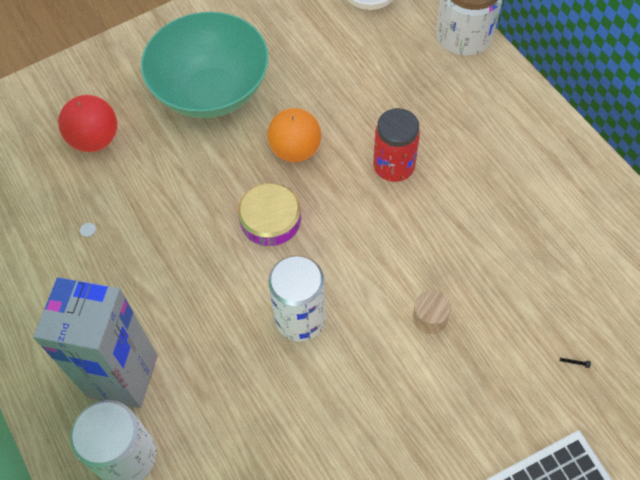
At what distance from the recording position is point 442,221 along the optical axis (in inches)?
44.57

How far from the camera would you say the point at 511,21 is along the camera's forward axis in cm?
153.7

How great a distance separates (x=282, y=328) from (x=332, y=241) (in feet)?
0.512

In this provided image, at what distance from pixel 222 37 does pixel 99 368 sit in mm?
584

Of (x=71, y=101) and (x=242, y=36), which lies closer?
(x=71, y=101)

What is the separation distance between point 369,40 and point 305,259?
18.57 inches

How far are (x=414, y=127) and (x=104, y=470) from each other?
22.45 inches

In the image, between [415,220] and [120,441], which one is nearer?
[120,441]

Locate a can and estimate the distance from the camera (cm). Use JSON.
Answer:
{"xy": [113, 442], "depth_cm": 88.6}

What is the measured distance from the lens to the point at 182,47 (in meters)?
1.254

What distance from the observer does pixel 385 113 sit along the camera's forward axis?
1096 mm

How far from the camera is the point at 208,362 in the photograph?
1.043m

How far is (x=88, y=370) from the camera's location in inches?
35.92

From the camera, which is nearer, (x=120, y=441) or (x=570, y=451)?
(x=120, y=441)

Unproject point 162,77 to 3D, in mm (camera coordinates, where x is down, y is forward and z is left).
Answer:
(-244, 1231, 236)

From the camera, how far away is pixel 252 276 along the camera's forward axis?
109.9 cm

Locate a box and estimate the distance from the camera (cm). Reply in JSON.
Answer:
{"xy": [97, 341], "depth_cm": 84.0}

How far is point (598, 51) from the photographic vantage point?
1.359 metres

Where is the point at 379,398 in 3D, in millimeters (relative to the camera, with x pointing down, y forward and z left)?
(196, 1016, -74)
